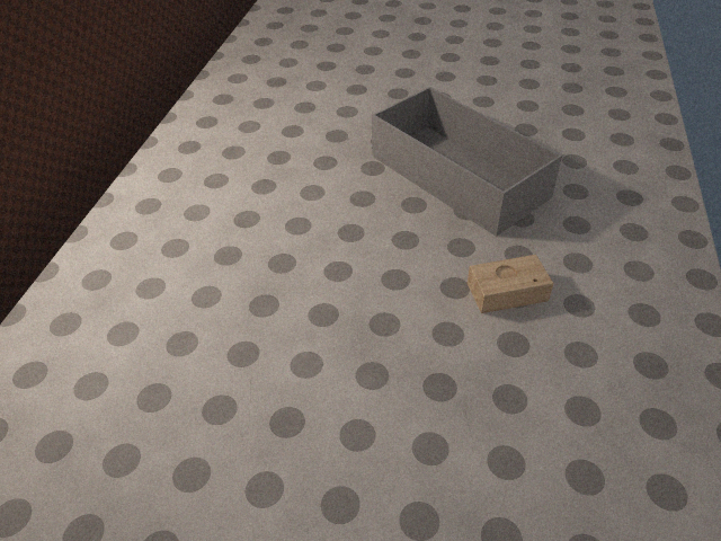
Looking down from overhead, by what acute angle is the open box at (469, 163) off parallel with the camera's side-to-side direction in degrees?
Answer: 49 deg
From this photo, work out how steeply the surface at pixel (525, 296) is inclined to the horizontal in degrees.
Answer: 90 deg
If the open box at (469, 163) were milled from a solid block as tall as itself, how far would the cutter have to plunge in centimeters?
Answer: 5 cm
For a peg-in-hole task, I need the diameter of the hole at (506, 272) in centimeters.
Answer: 2 cm
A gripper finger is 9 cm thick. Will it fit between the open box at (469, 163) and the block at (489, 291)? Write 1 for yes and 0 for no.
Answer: 0
